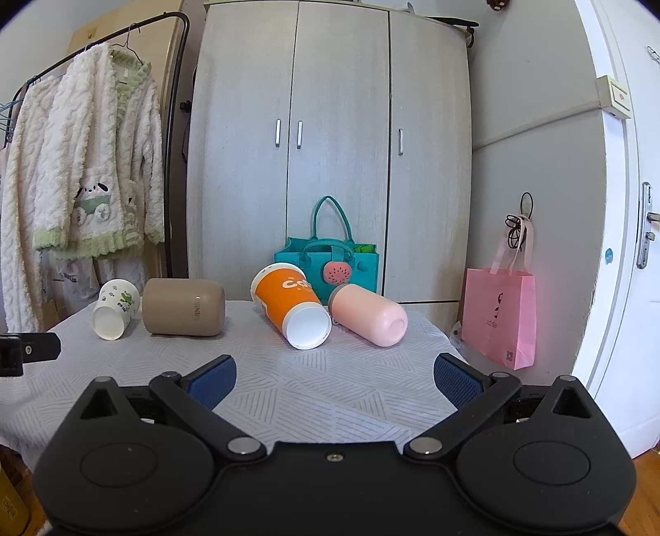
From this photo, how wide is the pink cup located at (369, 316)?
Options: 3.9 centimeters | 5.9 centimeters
5.9 centimeters
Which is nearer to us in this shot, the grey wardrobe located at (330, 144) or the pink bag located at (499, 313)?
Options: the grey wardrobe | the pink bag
the pink bag
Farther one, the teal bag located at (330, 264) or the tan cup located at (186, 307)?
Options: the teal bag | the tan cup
the teal bag
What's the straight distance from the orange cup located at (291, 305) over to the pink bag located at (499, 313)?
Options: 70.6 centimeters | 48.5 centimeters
70.6 centimeters
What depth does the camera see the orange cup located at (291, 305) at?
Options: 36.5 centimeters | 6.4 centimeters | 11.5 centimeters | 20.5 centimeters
36.5 centimeters
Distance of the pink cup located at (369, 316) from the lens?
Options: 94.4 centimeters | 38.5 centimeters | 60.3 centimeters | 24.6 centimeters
38.5 centimeters
